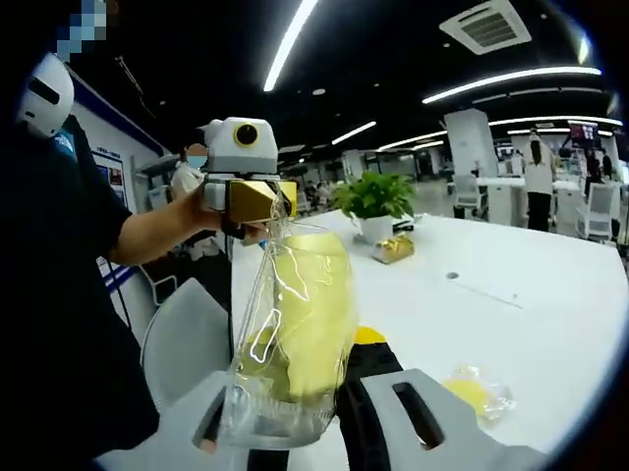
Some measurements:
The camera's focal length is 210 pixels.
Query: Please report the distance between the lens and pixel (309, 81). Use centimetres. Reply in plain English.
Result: Depth: 279 cm.
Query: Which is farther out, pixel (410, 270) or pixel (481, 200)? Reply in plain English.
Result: Pixel (481, 200) sits farther back.
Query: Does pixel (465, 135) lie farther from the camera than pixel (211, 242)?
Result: yes
